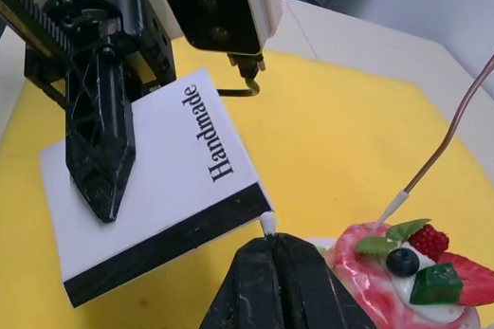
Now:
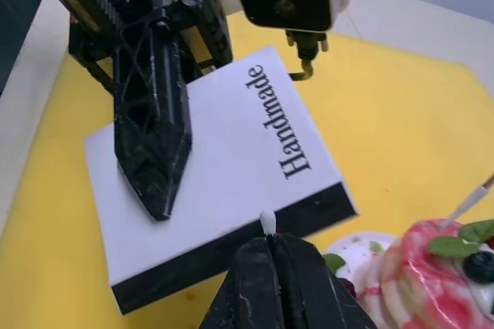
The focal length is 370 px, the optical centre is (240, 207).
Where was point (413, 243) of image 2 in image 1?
[345, 243]
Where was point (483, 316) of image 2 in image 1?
[403, 306]
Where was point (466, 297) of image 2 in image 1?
[388, 289]
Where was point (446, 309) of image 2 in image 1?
[372, 301]
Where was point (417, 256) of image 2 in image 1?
[348, 255]
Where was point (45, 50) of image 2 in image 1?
[6, 75]
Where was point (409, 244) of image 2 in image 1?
[341, 244]
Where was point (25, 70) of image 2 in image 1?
out of view
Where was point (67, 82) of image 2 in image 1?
[28, 105]
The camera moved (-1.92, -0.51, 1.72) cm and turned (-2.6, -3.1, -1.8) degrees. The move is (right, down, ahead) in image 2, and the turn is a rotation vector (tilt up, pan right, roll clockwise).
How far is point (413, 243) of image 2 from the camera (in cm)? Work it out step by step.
Same point in image 1: (345, 243)
Lens distortion: small
Corrected for the turn = (345, 243) rotated by (2.6, 3.1, 1.8) degrees = (366, 230)
Shift in x = 366 - 413 = -47 px
Pixels from centre = 366 - 240 = 126 px
Depth = (focal length * move right - pixels from centre * move ahead) / shift = (370 * (-1.92) - 126 * 1.72) / (-47) = (-710.4 - 216.72) / (-47) = -927.12 / (-47) = 19.7 cm
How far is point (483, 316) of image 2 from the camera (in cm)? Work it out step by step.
Same point in image 1: (403, 306)
Lens distortion: small
Corrected for the turn = (403, 306) rotated by (2.6, 3.1, 1.8) degrees = (422, 296)
Shift in x = 422 - 483 = -61 px
Pixels from centre = 422 - 240 = 182 px
Depth = (focal length * move right - pixels from centre * move ahead) / shift = (370 * (-1.92) - 182 * 1.72) / (-61) = (-710.4 - 313.04) / (-61) = -1023.44 / (-61) = 16.8 cm
